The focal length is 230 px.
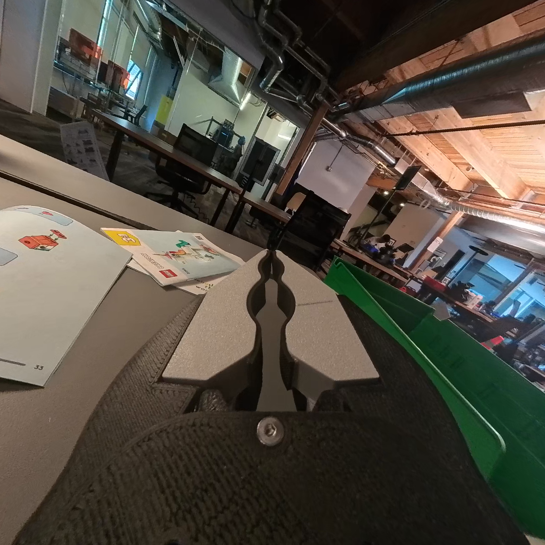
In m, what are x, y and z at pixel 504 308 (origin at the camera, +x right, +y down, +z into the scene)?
(5.047, 0.782, 4.979)

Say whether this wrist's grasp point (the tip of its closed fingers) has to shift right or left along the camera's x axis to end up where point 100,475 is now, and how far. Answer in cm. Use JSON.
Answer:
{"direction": "left", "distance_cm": 3.3}

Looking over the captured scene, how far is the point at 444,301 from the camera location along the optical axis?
3871 millimetres

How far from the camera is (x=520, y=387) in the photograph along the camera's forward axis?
0.257 m

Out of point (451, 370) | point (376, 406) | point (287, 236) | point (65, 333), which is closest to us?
point (376, 406)

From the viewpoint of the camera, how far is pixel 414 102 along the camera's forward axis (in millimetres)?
2894

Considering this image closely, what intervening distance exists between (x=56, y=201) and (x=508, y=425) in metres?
0.596

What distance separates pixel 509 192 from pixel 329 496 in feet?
23.402

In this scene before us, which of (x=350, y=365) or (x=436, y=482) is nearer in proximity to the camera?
(x=436, y=482)

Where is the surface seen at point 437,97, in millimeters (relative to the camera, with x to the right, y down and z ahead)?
(1873, -1986, 2599)

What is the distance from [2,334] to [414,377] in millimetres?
202

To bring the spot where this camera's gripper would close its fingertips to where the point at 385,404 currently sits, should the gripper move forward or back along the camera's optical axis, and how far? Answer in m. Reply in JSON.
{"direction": "back", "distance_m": 0.095}

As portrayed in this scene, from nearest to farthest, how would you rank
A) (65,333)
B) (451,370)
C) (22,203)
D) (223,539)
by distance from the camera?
(223,539) → (65,333) → (22,203) → (451,370)

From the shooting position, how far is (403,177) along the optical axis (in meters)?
2.848

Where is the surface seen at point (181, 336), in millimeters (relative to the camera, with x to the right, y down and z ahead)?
(-31, 22, 78)

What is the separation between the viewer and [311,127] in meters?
4.542

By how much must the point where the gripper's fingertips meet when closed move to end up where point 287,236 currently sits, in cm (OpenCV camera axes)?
(13.6, -31.0, 189.4)

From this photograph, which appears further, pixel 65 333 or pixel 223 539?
pixel 65 333

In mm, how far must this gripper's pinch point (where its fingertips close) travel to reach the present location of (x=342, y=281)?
179

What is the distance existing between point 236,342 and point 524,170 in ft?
22.440

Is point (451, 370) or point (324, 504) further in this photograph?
point (451, 370)

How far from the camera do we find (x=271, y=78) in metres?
4.286

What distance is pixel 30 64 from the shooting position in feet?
10.946

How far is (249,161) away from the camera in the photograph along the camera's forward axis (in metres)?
1.914

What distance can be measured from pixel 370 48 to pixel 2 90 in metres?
5.409

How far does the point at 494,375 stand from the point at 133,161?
17.681 ft

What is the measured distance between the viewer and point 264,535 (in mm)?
37
